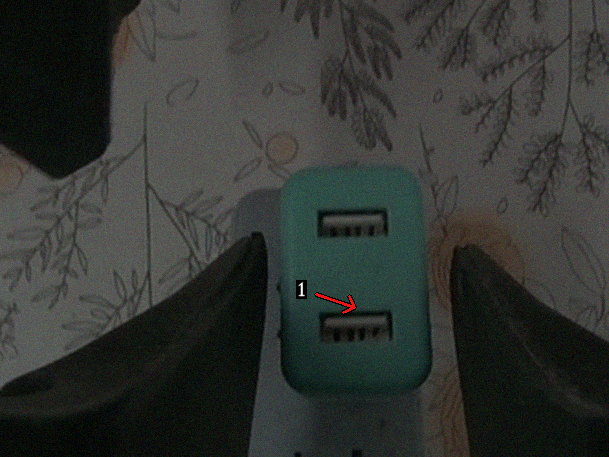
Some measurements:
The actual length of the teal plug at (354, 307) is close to 4.0 centimeters.
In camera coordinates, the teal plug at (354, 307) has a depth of 12.6 centimeters.
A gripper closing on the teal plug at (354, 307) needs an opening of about 2.6 centimeters.
